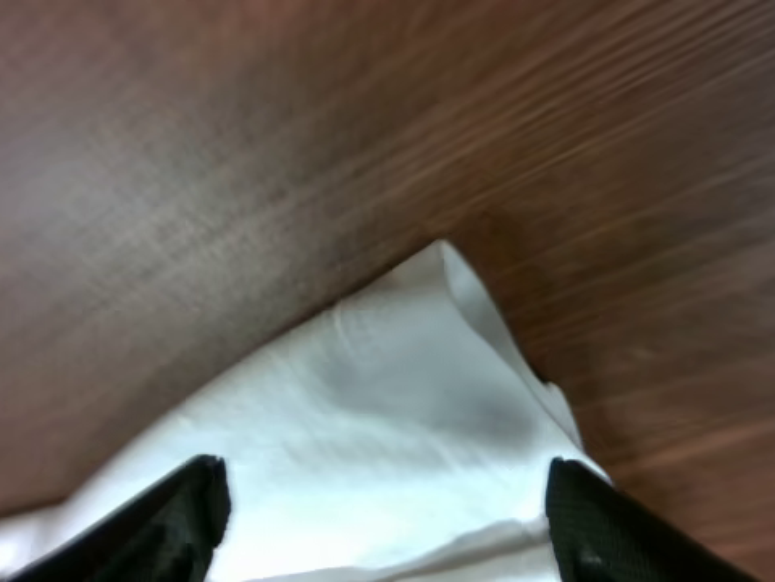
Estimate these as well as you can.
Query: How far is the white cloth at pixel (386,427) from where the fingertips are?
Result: 1.0 inches
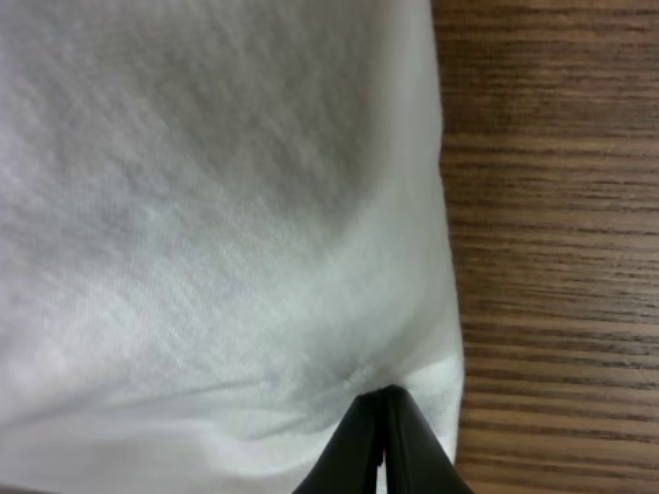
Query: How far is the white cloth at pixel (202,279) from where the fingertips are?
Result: 1.8 inches
